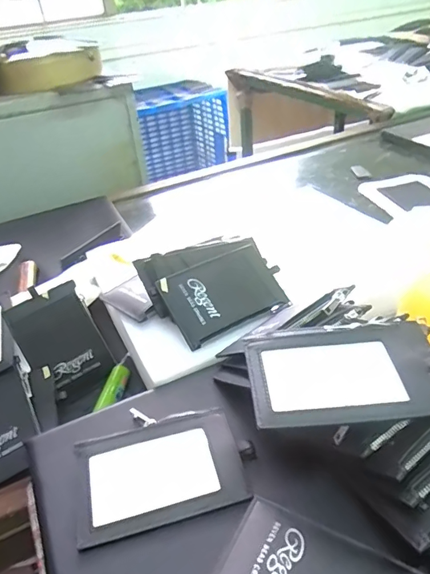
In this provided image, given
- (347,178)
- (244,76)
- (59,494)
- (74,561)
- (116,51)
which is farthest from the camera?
(116,51)

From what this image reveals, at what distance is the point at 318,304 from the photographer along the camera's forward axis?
0.355m

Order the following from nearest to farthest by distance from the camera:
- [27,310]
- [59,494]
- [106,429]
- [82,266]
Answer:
[59,494] < [106,429] < [27,310] < [82,266]

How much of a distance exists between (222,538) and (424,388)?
5.89 inches

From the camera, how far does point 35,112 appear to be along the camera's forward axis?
896mm

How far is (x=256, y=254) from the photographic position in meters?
0.450

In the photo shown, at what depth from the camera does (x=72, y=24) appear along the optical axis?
6.864 ft

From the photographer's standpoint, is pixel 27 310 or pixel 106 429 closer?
pixel 106 429

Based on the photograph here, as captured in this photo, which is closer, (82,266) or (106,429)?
(106,429)

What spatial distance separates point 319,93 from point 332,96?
50 mm

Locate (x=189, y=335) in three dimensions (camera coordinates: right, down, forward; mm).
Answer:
(-23, 43, 399)

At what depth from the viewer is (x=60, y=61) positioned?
0.925m

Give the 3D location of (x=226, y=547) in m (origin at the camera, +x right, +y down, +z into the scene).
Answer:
(0.007, 0.151, 0.262)

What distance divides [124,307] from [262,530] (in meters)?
0.246

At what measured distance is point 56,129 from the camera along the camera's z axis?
931mm

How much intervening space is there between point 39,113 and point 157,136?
1.413 m

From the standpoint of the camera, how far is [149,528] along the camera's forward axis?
0.905 feet

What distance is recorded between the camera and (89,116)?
946mm

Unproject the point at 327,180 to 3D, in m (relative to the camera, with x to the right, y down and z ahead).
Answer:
(0.206, -0.195, 0.827)

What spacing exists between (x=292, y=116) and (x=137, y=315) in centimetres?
156.8

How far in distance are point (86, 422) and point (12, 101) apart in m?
0.757

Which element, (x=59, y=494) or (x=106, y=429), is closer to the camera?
(x=59, y=494)

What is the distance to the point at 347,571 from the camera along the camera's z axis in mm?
242
